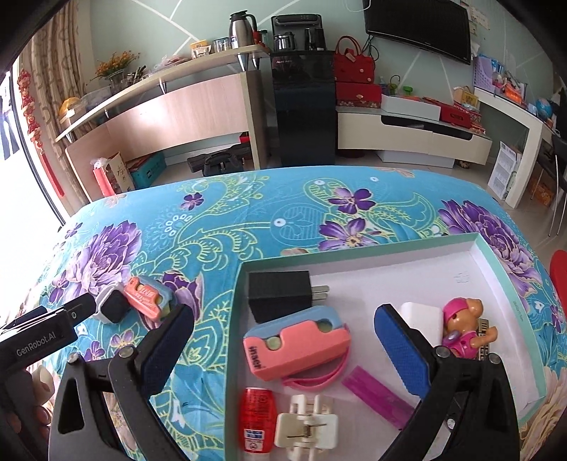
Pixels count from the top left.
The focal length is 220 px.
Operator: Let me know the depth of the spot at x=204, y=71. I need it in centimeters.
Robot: 107.7
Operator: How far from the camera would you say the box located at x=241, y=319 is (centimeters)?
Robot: 18.4
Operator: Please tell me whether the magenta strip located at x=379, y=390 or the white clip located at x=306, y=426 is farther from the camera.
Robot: magenta strip
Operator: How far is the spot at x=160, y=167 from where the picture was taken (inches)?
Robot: 58.5
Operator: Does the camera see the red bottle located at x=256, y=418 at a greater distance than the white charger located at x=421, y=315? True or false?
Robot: false
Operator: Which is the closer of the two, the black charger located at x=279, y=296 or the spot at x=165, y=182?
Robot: black charger located at x=279, y=296
